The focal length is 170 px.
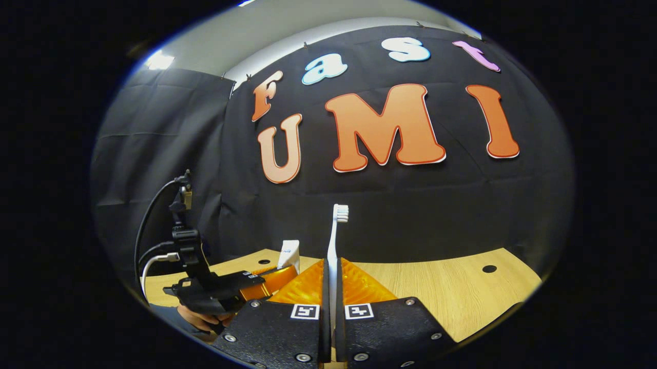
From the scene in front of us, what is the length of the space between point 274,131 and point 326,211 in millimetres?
476

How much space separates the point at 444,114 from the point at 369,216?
0.464 meters

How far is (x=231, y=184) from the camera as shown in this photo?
2.627ft

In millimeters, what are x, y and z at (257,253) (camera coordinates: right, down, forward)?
(-364, 368, 712)

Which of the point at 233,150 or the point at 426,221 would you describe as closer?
the point at 426,221

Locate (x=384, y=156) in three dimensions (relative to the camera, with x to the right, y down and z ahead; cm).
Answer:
(16.9, -11.6, 48.9)

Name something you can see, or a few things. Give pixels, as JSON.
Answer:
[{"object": "toothpaste tube", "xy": [290, 254]}]

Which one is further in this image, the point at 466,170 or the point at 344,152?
the point at 344,152

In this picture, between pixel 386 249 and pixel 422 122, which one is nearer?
pixel 422 122

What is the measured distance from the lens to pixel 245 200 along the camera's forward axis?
79.2cm

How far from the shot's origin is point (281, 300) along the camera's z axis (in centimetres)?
7.3

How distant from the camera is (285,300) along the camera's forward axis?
7.3 centimetres

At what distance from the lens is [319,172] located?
0.609 meters

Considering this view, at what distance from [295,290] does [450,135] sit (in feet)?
1.788

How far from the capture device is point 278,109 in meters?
0.672

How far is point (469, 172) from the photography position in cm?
36.5

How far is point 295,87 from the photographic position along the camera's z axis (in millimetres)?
617

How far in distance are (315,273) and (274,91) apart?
2.973 feet
